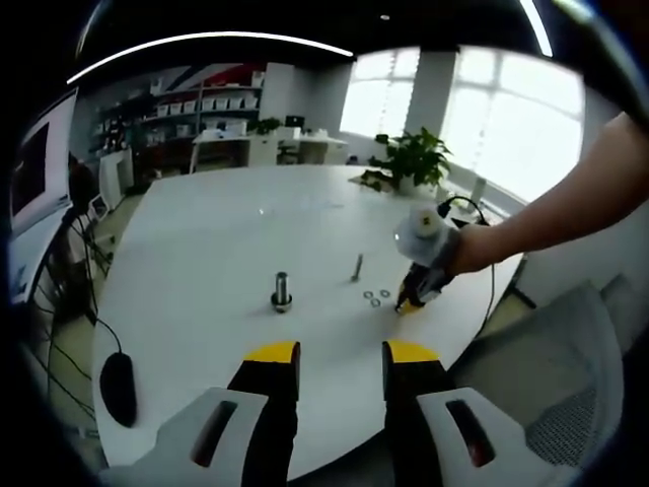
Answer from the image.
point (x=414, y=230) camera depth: 0.24 m.
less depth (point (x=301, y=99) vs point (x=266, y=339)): Point (x=266, y=339).
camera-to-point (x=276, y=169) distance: 1.05 m.
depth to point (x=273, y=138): 2.58 m.
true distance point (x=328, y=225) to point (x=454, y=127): 2.59 m.
